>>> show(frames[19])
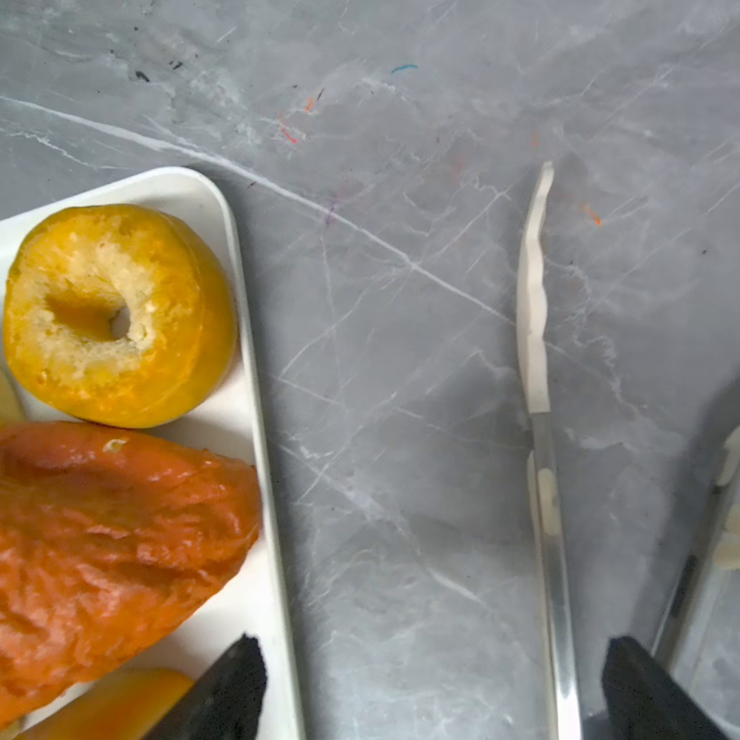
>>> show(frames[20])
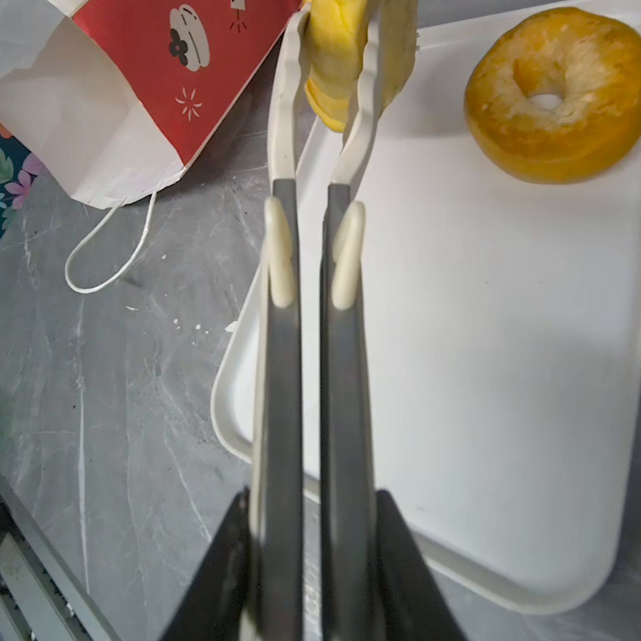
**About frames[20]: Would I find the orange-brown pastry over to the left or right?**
right

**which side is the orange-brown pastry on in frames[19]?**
left

